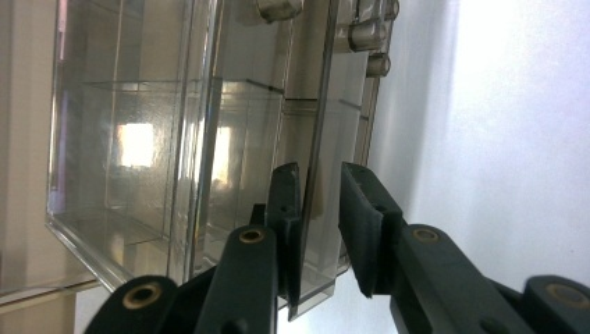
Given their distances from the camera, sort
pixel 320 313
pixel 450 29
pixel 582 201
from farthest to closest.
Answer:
1. pixel 320 313
2. pixel 450 29
3. pixel 582 201

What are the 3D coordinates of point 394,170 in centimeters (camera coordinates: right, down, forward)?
(5.0, 0.2, 15.2)

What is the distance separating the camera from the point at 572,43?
0.368 feet

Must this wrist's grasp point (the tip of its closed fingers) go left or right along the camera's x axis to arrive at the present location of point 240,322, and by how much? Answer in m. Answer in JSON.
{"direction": "left", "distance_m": 0.018}

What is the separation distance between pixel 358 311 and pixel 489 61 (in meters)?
0.137

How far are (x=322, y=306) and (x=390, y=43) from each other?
0.151 metres

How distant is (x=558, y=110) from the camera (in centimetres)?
11.4

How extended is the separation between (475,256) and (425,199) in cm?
3.1

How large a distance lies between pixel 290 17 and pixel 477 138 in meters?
0.102

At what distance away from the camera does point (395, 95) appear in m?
0.152

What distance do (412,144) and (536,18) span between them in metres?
0.067

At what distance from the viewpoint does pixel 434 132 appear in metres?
0.141

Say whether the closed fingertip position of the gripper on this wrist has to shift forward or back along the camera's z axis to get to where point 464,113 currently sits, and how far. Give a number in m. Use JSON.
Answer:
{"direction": "forward", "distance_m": 0.020}

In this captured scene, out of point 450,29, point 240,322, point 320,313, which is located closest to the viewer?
point 240,322

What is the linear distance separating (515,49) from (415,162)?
6.1 cm

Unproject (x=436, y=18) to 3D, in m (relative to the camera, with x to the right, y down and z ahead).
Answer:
(0.066, -0.070, 0.141)

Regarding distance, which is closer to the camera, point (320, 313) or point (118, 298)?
point (118, 298)

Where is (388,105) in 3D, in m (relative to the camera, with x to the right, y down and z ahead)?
(0.048, -0.032, 0.154)

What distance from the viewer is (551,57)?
0.116 meters

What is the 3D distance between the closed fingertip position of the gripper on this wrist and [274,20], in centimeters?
6.0

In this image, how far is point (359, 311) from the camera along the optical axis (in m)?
0.162

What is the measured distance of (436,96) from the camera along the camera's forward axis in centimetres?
14.1

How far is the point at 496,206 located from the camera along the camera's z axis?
12.6 cm

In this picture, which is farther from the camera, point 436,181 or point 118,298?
point 436,181

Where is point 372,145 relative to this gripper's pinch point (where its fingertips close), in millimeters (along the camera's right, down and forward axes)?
(31, -19, 46)

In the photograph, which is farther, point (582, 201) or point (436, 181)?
point (436, 181)

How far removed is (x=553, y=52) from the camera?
116 millimetres
